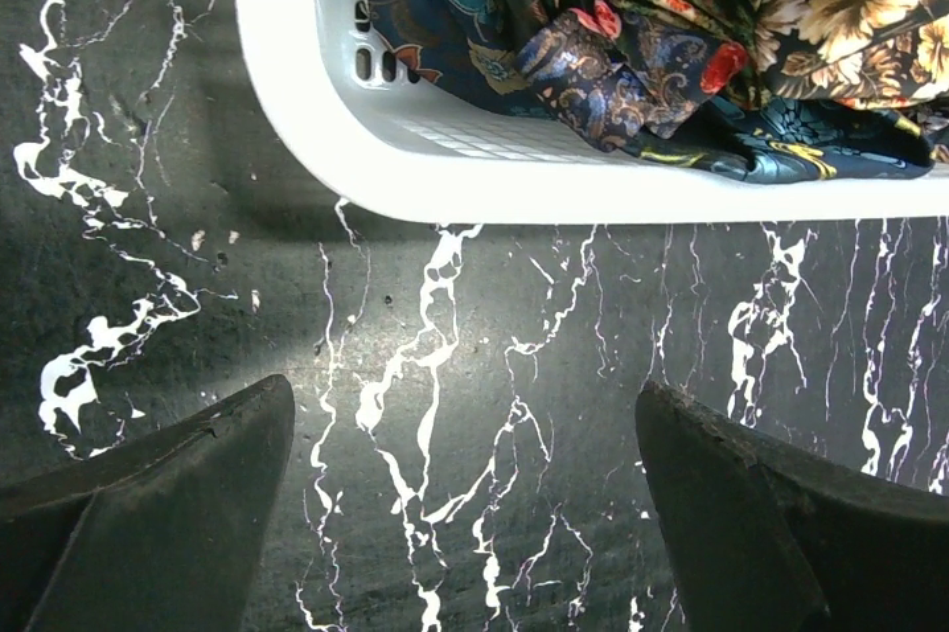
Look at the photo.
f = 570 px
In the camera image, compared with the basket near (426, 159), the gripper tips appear lower.
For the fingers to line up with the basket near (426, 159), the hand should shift 7 mm to the left.
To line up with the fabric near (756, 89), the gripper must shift right.
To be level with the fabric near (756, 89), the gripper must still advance 76 mm.
